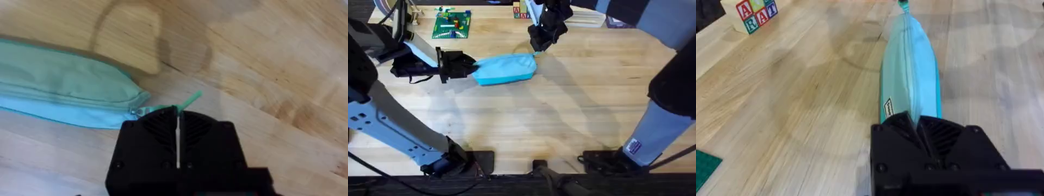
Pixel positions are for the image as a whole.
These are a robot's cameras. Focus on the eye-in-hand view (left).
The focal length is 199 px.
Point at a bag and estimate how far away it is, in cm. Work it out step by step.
Location: (60, 86)
Edges: (70, 123), (85, 57)
Apparent size = sqrt((85 - 70)^2 + (123 - 57)^2) = 68 px
Actual size: about 8.4 cm
Distance = focal length * actual size / apparent size = 199 * 8.4 / 68 = 24.6 cm
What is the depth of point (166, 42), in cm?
25.1
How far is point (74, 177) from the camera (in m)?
0.311
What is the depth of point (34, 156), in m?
0.289
